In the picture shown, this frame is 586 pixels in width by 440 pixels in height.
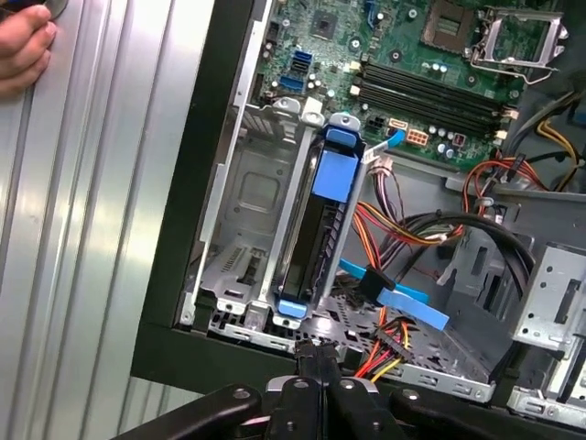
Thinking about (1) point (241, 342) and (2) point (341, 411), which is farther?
(1) point (241, 342)

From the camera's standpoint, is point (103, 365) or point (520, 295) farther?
point (103, 365)

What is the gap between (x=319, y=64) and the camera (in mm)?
332

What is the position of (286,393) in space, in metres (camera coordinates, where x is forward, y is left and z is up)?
(0.105, 0.002, -0.049)

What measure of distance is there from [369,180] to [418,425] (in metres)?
0.278

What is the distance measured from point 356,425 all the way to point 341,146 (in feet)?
0.508

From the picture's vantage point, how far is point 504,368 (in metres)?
0.220

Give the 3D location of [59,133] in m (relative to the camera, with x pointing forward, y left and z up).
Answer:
(0.360, 0.235, 0.091)

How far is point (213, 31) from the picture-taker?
18.2 cm

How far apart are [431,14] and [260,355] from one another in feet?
1.075

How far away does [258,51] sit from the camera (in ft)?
0.626

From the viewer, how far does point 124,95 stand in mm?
356

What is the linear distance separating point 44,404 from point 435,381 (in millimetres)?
424

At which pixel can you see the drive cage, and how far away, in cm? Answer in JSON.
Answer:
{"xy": [240, 196], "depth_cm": 36.5}

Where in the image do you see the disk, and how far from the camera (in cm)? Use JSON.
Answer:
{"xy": [310, 242], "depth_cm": 21.9}

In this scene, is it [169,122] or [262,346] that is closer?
[262,346]

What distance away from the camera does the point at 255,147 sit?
358mm

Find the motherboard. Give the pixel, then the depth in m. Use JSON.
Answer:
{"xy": [412, 77], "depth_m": 0.331}

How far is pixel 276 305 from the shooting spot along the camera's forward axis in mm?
222

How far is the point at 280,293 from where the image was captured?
223mm

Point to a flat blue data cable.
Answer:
(403, 301)
